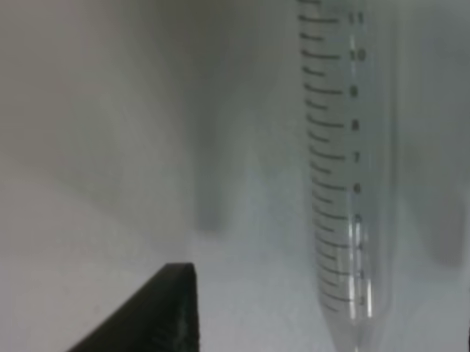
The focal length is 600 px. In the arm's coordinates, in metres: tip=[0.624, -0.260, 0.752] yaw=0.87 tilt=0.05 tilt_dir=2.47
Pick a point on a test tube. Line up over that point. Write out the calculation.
Test tube: at (342, 160)
Going straight down, the gripper lands at: (330, 260)
Offset right in the picture: about 0.003 m
Offset up in the picture: about 0.023 m
Picture right, in the arm's axes = (cos(yaw), sin(yaw)) = (cos(0.87), sin(0.87)) = (0.645, 0.764)
Picture up, in the arm's axes = (-sin(yaw), cos(yaw)) = (-0.764, 0.645)
Move = offset right * picture right + offset up * picture up = 0.003 * (0.645, 0.764) + 0.023 * (-0.764, 0.645) = (-0.016, 0.017) m
Target = tip + move = (0.624, -0.260) + (-0.016, 0.017) = (0.608, -0.243) m
Distance to move = sqrt((-0.016)^2 + 0.017^2) = 0.023 m
Already lined up (within 0.02 m)? 0.023 >= 0.02, so no
